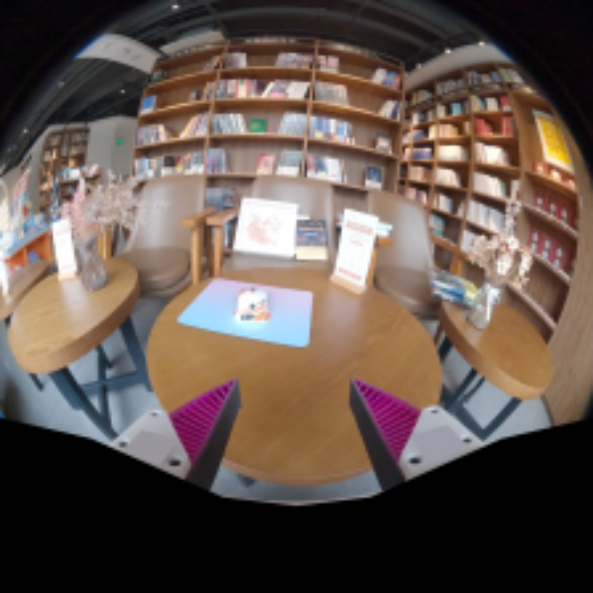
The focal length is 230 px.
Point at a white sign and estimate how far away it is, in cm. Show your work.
Location: (266, 226)
Endpoints: (239, 224), (294, 230)
Size in the image = √((294 − 239)² + (230 − 224)²) = 55 px
True size ≈ 27.4 cm
Distance from the camera = focal length × true size ÷ size in the image = 230 × 27.4 ÷ 55 = 114.6 cm
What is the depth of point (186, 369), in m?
0.321
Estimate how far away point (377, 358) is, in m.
0.396
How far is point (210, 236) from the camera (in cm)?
128.7
